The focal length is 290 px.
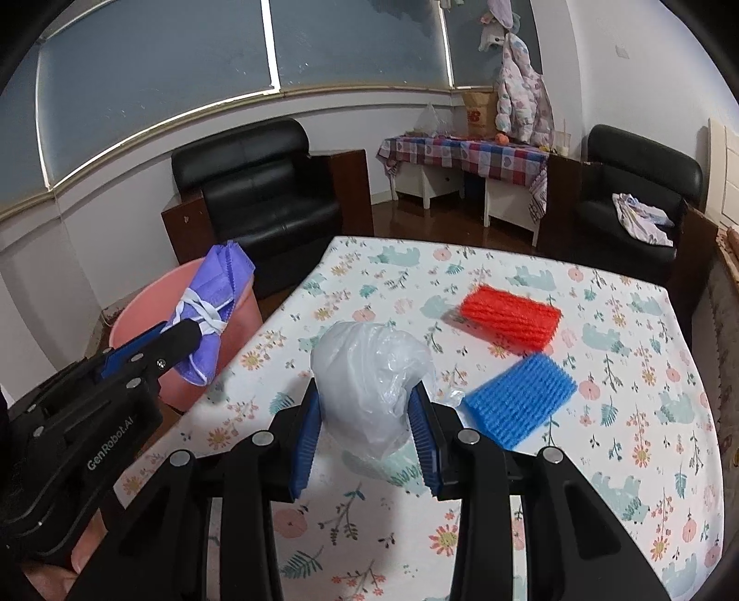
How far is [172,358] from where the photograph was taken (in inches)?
4.58

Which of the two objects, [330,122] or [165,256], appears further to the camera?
[330,122]

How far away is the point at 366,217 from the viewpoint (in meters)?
1.278

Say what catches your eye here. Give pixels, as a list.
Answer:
- table (647, 416)

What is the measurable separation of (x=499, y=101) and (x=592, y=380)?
1753 millimetres

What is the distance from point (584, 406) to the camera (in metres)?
0.169

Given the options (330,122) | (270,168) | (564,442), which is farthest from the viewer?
(330,122)

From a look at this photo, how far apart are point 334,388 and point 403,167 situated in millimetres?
2131

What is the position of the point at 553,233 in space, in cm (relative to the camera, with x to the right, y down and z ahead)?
(91.7, -39.5, 114.1)

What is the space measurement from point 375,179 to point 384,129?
1.346 feet

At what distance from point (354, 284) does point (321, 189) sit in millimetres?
1047

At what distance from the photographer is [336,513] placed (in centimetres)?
14.2

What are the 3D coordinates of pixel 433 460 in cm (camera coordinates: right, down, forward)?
(1.8, 4.0, 6.9)

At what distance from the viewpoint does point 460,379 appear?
21.5cm

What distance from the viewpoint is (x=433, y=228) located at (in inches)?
64.96

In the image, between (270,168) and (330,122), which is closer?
(270,168)

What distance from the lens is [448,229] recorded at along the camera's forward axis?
1.610 meters

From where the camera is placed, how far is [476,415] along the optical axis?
177 millimetres
